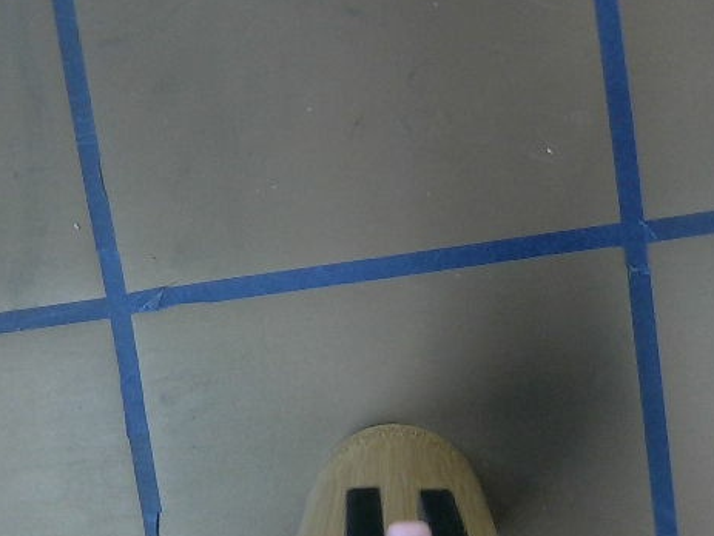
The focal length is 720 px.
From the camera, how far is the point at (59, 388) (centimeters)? Its depth is about 34.0 cm.
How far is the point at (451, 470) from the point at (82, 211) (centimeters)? roughly 20.3 cm
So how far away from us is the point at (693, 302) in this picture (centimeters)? 32.0 cm from the camera.
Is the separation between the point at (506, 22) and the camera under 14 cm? no
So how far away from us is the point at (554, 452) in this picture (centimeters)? Estimated at 32.9 cm.
